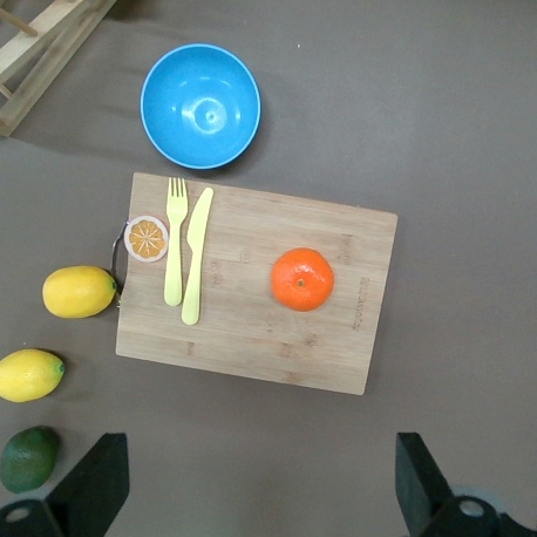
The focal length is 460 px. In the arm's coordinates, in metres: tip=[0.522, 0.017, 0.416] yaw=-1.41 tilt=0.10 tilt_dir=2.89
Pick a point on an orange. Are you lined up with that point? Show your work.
Orange: at (303, 278)
Spot straight below the gripper: (296, 269)
Offset right in the image ≈ 0.009 m
Offset up in the image ≈ -0.009 m
Image right, in the arm's axes = (cos(yaw), sin(yaw)) = (cos(-1.41), sin(-1.41)) = (0.160, -0.987)
Image up, in the arm's axes = (-sin(yaw), cos(yaw)) = (0.987, 0.160)
Move = offset right × image right + offset up × image up = 0.009 × (0.160, -0.987) + (-0.009) × (0.987, 0.160) = (-0.007, -0.010) m
New position = tip + move = (0.522, 0.017) + (-0.007, -0.010) = (0.515, 0.007) m
Length of the move = √((-0.007)² + (-0.010)²) = 0.012 m
Lined up (within 0.02 m)? 0.012 < 0.02, so yes
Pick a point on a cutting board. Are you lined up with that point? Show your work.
Cutting board: at (247, 335)
Spot straight below the gripper: (296, 269)
Offset right in the image ≈ -0.065 m
Offset up in the image ≈ -0.095 m
Image right, in the arm's axes = (cos(yaw), sin(yaw)) = (cos(-1.41), sin(-1.41)) = (0.160, -0.987)
Image up, in the arm's axes = (-sin(yaw), cos(yaw)) = (0.987, 0.160)
Move = offset right × image right + offset up × image up = -0.065 × (0.160, -0.987) + (-0.095) × (0.987, 0.160) = (-0.104, 0.049) m
New position = tip + move = (0.522, 0.017) + (-0.104, 0.049) = (0.418, 0.066) m
Length of the move = √((-0.104)² + 0.049²) = 0.115 m
Lined up (within 0.02 m)? 0.115 ≥ 0.02, so no
